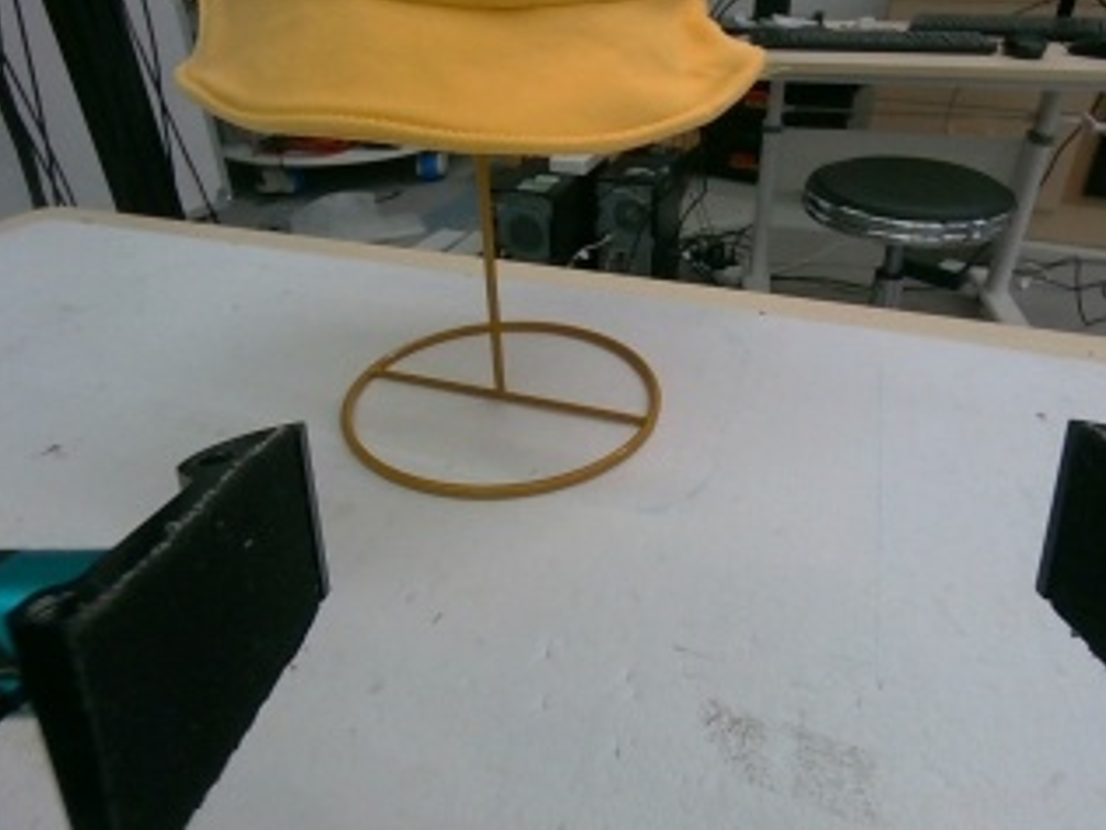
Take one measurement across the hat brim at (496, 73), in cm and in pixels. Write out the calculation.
Actual span ≈ 19.6 cm
Endpoints: (176, 73), (757, 73)
Span in pixels = 757 - 176 = 581 px
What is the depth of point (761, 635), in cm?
26.1
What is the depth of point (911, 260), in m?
2.120
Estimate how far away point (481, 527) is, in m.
0.307
